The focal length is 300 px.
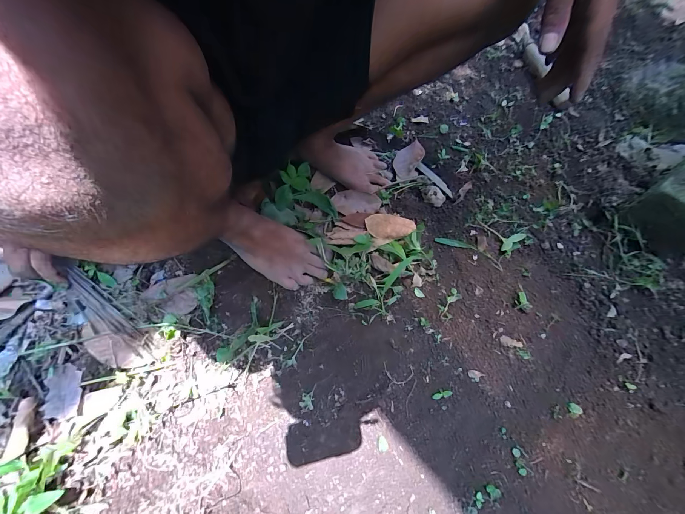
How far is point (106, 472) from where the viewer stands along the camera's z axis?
0.367 metres

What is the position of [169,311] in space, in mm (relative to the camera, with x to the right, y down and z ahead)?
(-264, 83, 453)

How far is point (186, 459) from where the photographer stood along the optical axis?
1.290 ft

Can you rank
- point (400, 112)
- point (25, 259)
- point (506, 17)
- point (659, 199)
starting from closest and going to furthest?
point (506, 17), point (25, 259), point (659, 199), point (400, 112)

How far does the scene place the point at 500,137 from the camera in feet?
2.297

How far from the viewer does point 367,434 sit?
416mm

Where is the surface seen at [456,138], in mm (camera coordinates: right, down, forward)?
(270, -282, 705)

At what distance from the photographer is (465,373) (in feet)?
1.474

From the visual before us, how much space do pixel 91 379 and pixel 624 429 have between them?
72.2 centimetres

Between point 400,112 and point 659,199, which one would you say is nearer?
point 659,199

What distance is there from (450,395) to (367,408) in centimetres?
12.0

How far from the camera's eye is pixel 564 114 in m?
0.739

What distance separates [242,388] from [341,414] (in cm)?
15.0

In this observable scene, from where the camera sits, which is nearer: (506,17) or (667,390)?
(506,17)

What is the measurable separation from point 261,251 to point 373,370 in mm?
258

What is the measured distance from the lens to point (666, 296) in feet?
1.577

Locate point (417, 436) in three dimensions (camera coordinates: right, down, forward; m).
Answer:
(0.104, 0.248, 0.411)

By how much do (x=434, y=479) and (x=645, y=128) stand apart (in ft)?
2.832

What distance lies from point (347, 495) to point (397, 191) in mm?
511

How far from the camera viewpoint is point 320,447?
41.4 cm

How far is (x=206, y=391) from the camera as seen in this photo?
0.427 m

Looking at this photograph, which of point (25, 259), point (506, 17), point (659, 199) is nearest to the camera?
point (506, 17)

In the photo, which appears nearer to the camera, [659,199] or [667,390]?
[667,390]
